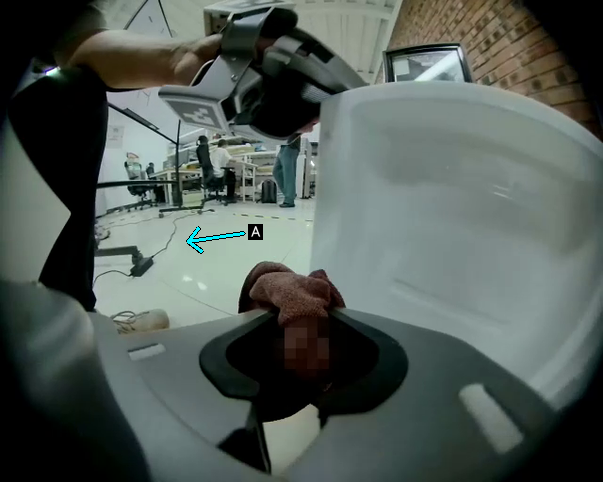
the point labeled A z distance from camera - 72.6cm
